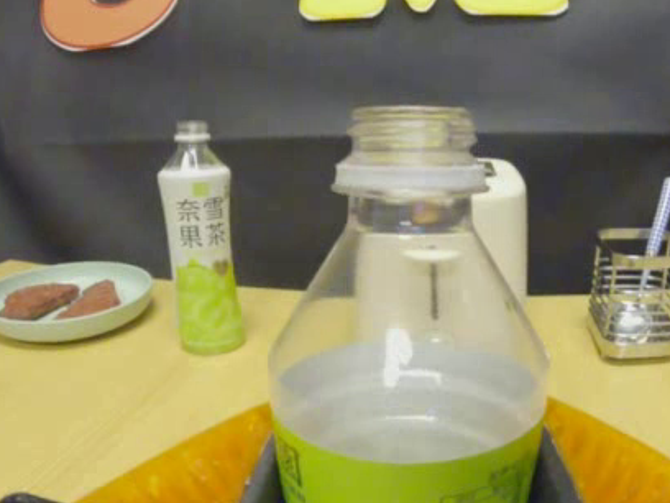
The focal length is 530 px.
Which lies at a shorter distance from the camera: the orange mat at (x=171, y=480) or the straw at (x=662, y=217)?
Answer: Going with the orange mat.
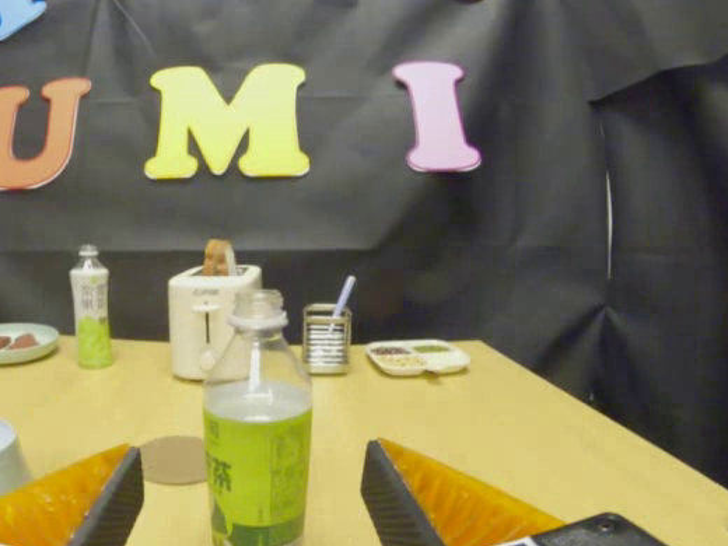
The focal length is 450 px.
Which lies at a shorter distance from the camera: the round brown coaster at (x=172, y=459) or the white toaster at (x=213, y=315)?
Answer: Going with the round brown coaster.
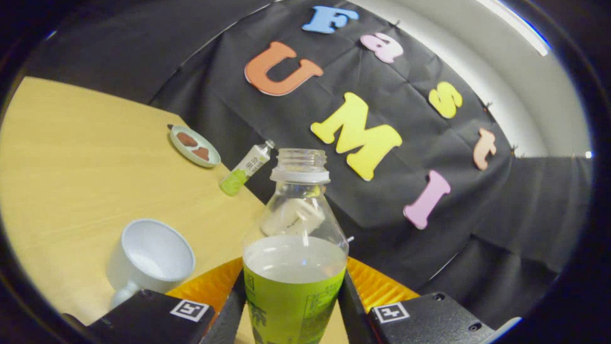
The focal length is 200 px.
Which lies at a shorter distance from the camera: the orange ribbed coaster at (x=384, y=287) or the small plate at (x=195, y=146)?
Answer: Going with the orange ribbed coaster.
